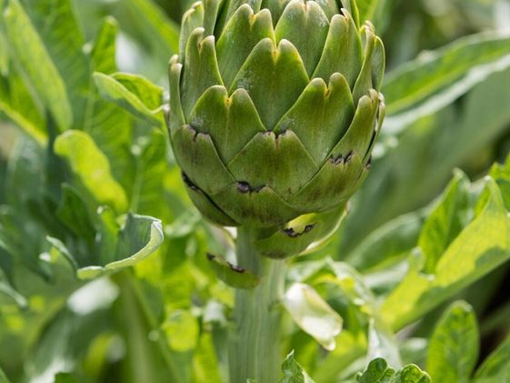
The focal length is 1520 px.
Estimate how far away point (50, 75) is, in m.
0.692
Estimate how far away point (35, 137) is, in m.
0.734
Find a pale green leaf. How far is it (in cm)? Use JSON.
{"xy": [36, 64], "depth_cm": 68.8}
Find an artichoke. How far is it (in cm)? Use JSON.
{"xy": [275, 103], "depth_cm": 56.3}
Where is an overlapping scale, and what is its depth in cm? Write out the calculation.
Position in the image: (272, 79)
Opposite edges: (267, 128), (279, 42)
Apparent span = sqrt((279 - 267)^2 + (128 - 42)^2) = 87 px
Physical span ≈ 3.2 cm
Depth = focal length * physical span / apparent span = 1520 * 3.2 / 87 = 55.9 cm
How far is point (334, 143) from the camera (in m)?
0.569
